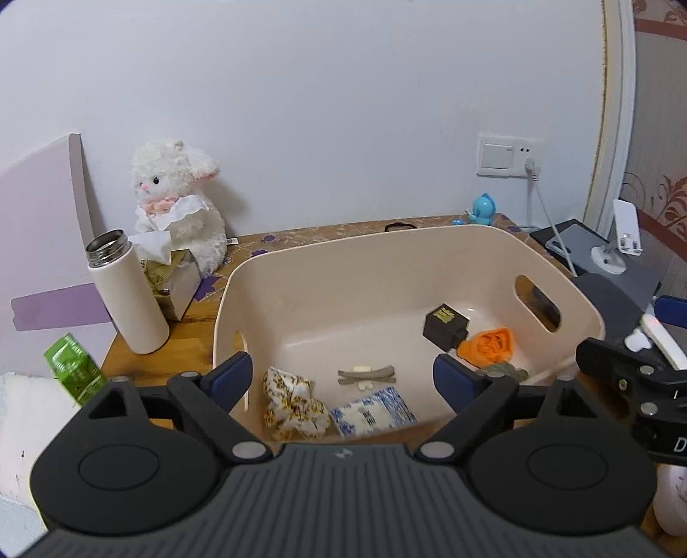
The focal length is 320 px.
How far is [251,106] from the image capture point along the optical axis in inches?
18.52

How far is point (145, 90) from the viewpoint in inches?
16.06

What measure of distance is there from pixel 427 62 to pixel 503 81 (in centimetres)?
17.1

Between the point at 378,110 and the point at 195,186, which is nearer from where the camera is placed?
the point at 195,186

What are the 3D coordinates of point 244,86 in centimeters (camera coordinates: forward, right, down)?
(44.7, -16.8, -32.4)

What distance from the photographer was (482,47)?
1.462 ft

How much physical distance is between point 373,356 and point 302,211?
1.160 feet

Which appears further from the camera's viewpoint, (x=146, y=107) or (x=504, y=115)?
(x=504, y=115)

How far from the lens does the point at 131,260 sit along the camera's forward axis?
302 mm

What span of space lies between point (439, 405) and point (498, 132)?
0.55m

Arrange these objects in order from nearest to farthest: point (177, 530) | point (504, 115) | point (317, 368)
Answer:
point (177, 530) < point (317, 368) < point (504, 115)

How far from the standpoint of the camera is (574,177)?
0.63m

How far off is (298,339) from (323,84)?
0.41m

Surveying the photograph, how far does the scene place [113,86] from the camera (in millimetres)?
382

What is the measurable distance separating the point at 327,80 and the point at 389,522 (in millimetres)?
569

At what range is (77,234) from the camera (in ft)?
1.45

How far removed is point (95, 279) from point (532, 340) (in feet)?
1.59

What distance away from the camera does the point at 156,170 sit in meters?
0.41

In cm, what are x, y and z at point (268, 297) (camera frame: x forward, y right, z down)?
(32.3, -7.9, 1.8)

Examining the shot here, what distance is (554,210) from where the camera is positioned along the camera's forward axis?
0.68 meters

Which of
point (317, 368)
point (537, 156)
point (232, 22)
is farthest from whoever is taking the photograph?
point (537, 156)

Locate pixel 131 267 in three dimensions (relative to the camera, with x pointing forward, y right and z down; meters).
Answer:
(0.302, -0.240, -0.015)

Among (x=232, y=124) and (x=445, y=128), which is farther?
(x=445, y=128)
